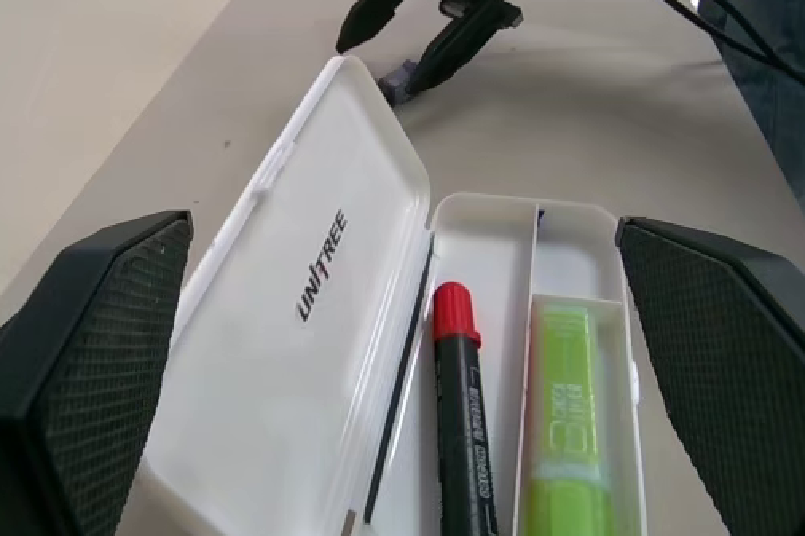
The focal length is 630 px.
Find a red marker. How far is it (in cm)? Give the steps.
Location: (466, 447)
Opposite edges: (438, 430), (487, 428)
Apparent span = √((487 - 438)² + (430 - 428)²) = 49 px
Physical span ≈ 1.7 cm
Depth = focal length × physical span / apparent span = 630 × 1.7 / 49 = 21.9 cm
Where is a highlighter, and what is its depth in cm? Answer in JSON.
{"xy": [582, 431], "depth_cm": 22.3}
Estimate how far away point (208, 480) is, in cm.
15.9
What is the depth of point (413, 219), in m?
0.30
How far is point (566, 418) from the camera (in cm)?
22.8
